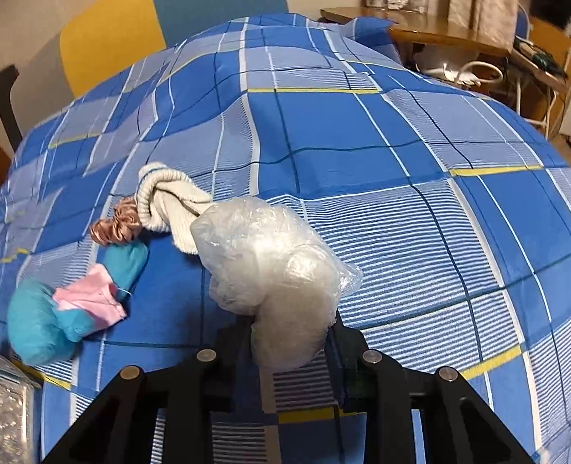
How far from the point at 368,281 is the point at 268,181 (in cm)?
11.8

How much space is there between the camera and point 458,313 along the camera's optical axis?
0.432 ft

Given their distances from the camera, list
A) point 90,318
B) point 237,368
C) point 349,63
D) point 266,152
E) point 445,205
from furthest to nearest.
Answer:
point 349,63
point 266,152
point 445,205
point 90,318
point 237,368

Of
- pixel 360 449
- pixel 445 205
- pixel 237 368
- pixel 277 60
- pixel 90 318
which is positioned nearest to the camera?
pixel 237 368

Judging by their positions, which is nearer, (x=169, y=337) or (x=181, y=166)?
(x=169, y=337)

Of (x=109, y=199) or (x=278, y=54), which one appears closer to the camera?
(x=109, y=199)

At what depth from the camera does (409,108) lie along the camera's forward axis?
0.258m

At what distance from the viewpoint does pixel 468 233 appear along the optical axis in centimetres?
16.2

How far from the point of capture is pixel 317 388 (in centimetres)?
12.6

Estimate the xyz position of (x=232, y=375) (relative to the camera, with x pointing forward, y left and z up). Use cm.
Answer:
(7.2, 1.7, -4.5)

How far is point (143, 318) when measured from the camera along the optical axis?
165 mm

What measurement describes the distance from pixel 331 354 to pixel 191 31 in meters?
0.841

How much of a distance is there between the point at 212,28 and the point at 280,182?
62.4 cm

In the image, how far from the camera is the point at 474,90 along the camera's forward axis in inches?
22.84

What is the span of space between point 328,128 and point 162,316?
22.5cm

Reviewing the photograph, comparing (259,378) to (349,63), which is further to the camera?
(349,63)

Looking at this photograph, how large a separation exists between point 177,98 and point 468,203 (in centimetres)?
41.2

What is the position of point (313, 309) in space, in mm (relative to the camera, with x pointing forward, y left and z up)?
(97, -11, -30)

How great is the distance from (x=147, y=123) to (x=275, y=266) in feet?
1.290

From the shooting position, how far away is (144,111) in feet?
1.214

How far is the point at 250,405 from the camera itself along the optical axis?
0.408ft

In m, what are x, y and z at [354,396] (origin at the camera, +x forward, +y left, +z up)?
(0.065, -0.021, -0.050)

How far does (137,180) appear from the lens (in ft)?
0.845
